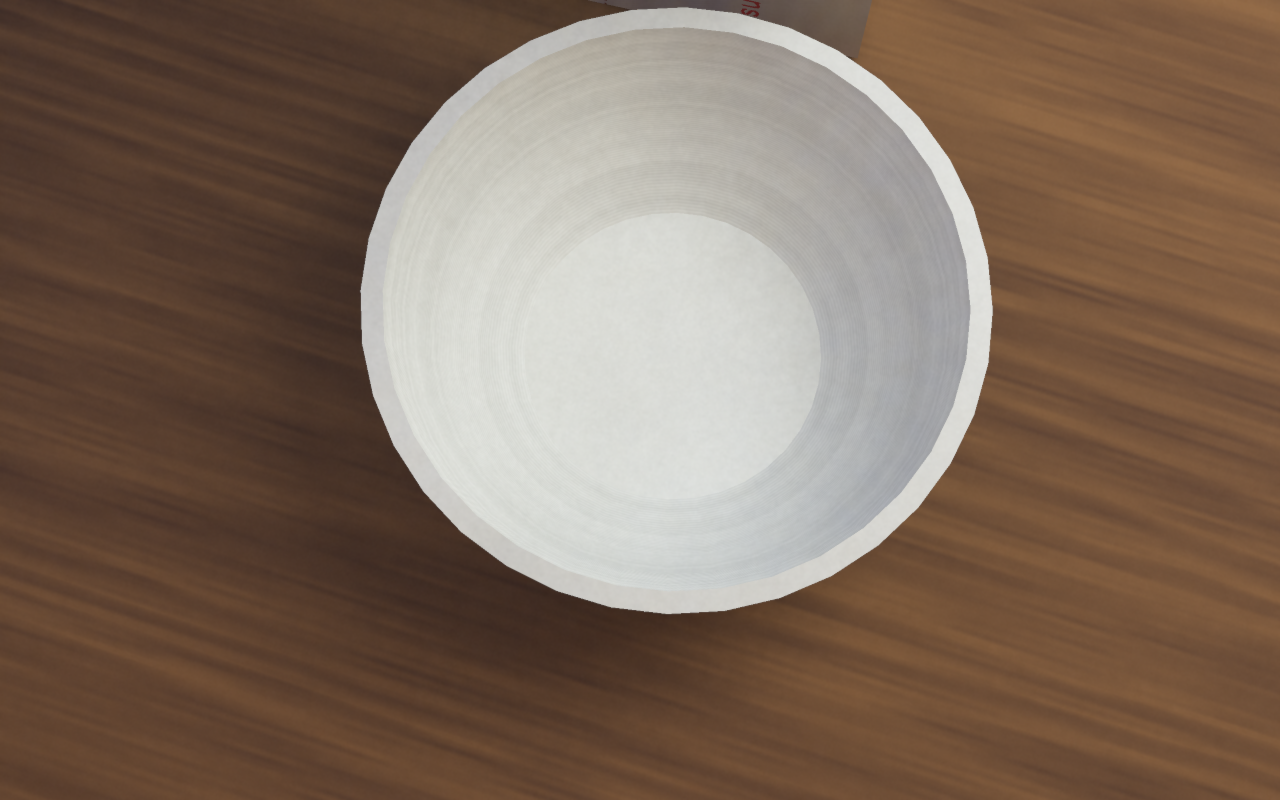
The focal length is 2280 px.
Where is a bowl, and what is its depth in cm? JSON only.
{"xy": [676, 310], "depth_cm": 33.9}
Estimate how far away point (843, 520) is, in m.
0.314
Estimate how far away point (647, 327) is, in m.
0.338
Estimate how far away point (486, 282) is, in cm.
33.4
